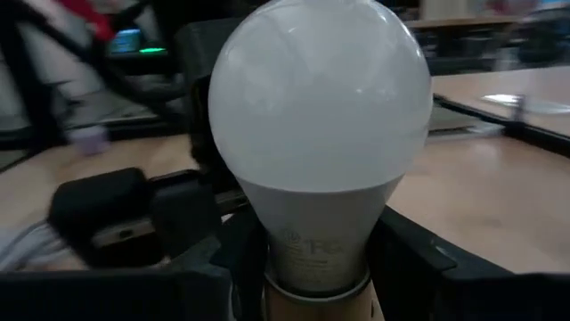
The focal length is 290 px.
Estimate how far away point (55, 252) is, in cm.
20.8
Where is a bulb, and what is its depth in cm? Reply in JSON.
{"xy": [321, 83], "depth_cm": 5.6}
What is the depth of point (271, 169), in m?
0.061
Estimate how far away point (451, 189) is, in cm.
25.4
